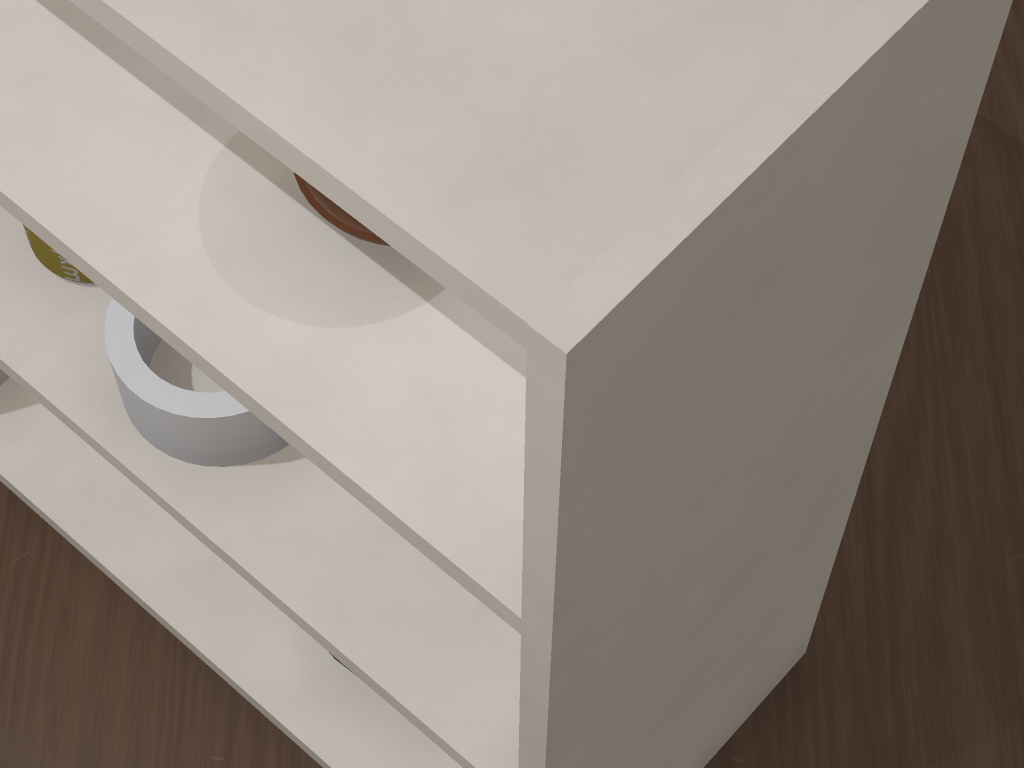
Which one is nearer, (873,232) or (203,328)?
(873,232)

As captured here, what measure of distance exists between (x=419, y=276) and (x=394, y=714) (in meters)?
0.41

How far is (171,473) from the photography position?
1.01 meters

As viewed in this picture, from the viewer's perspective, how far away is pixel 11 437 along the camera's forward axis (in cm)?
125.3

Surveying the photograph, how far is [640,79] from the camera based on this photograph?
62.6 cm

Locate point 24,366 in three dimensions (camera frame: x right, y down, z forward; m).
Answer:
(-0.239, -0.009, 1.043)

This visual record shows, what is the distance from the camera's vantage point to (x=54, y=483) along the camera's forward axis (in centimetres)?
123.7

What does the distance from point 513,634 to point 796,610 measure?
0.19m

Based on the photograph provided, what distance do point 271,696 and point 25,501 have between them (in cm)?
19.7

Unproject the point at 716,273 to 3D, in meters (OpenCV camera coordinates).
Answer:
(0.062, -0.033, 0.640)

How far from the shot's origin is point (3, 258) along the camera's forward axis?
3.526 ft

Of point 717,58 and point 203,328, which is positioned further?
point 203,328

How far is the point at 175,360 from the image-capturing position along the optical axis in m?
1.04

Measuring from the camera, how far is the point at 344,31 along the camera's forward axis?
2.082 feet

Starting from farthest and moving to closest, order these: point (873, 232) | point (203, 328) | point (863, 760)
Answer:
point (863, 760) → point (203, 328) → point (873, 232)

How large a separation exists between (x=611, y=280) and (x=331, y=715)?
0.63 meters

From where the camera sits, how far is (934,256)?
1.34 metres

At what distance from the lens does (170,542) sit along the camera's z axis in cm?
121.9

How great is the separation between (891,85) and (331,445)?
10.02 inches

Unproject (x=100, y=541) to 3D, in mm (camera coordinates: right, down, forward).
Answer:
(-236, 90, 1219)

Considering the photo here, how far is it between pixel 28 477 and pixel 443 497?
1.720 ft

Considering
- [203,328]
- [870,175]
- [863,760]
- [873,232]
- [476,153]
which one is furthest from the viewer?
[863,760]

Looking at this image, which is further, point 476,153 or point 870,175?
point 870,175
